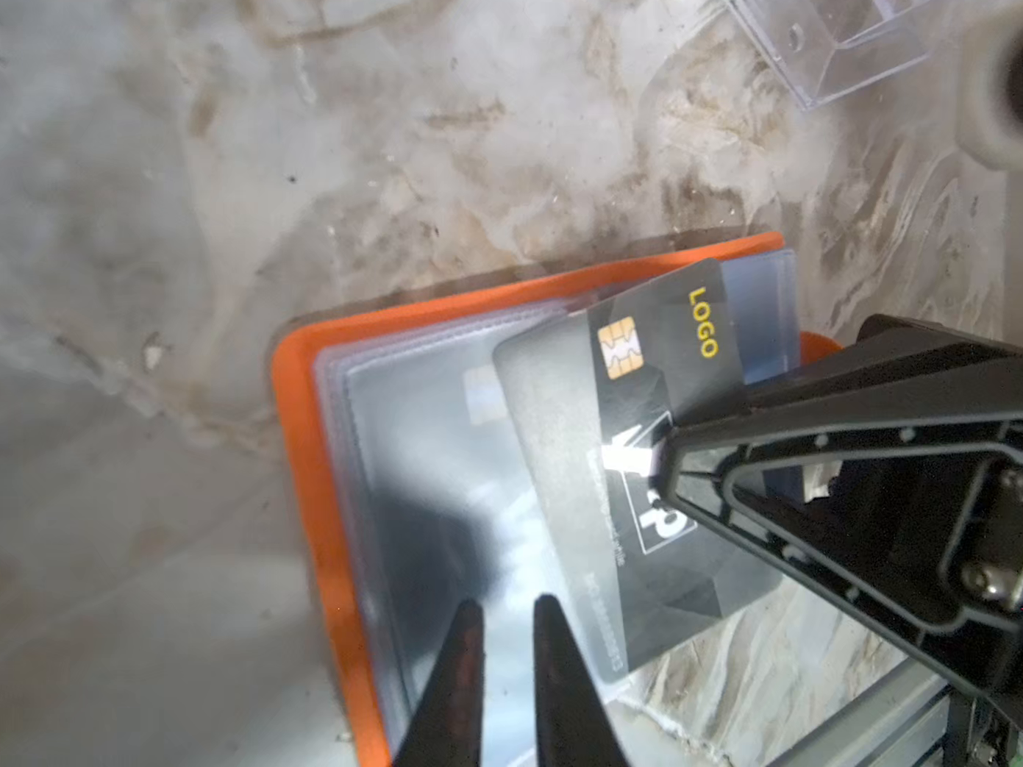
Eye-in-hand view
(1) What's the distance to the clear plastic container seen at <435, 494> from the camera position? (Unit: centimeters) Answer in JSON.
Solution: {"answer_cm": 10.2}
